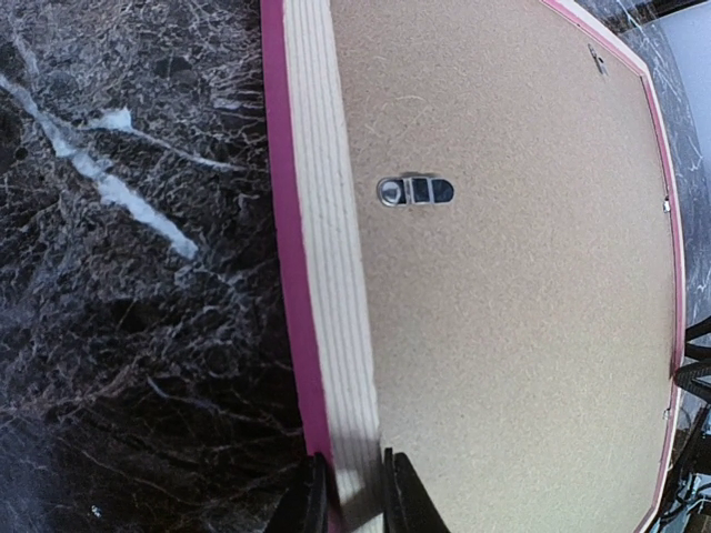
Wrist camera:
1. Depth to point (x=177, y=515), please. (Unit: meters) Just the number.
0.083
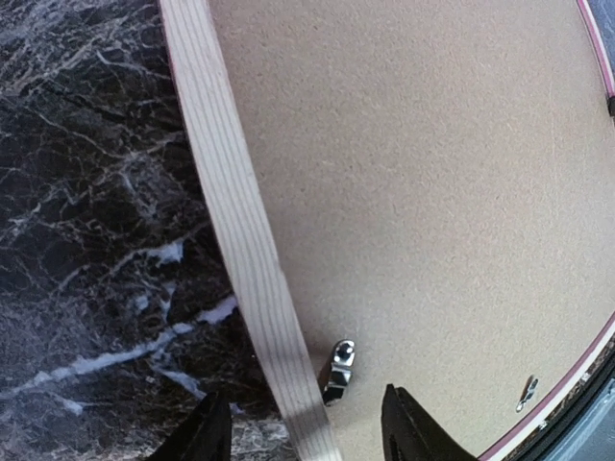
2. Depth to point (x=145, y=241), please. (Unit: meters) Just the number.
0.096
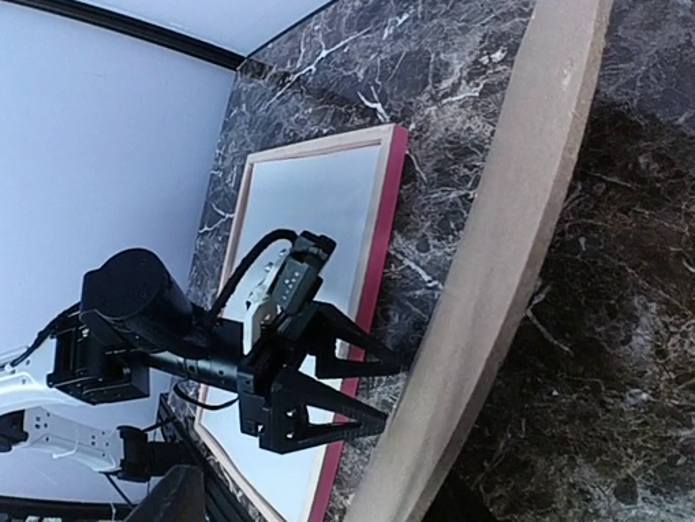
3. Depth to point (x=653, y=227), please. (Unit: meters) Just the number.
0.236
